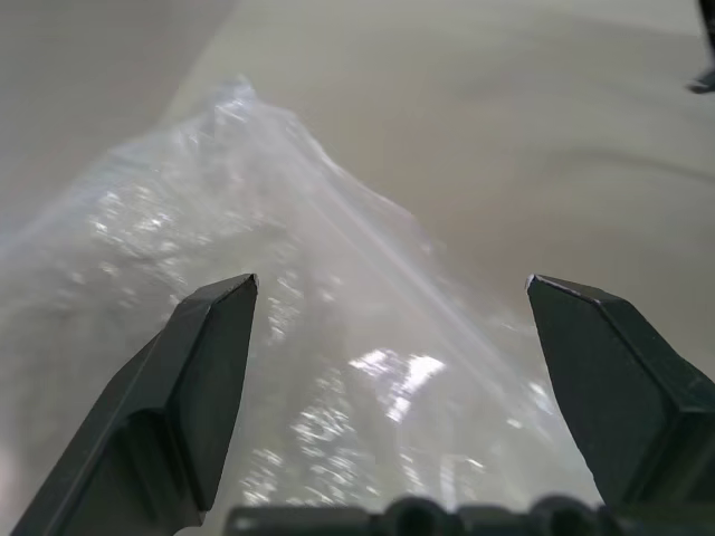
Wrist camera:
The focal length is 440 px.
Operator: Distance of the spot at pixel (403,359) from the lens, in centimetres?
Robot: 19 cm.
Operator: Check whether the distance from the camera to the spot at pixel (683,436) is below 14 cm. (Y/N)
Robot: Y.
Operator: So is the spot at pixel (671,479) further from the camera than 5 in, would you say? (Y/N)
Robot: N.
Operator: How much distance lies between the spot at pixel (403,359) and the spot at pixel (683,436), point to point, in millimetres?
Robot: 136 mm.
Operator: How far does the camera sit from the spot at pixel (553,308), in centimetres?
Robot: 9 cm.
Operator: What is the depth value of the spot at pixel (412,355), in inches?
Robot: 8 in.
